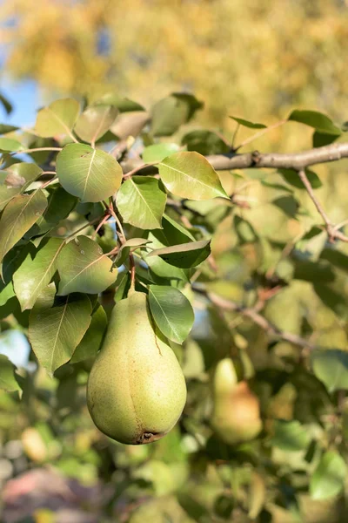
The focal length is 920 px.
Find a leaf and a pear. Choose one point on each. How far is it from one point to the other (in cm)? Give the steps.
Leaf: at (57, 327), depth ≈ 58.3 cm
Pear: at (136, 376), depth ≈ 57.8 cm
Offset in the image plane ≈ 5.9 cm
Depth offset = 58.3 - 57.8 = 0.5 cm
Total distance = √(offset in the image plane² + depth offset²) = √(5.9² + 0.5²) = 5.9 cm
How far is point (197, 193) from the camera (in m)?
0.62
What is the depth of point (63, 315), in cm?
58.4
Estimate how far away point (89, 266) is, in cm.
58.1
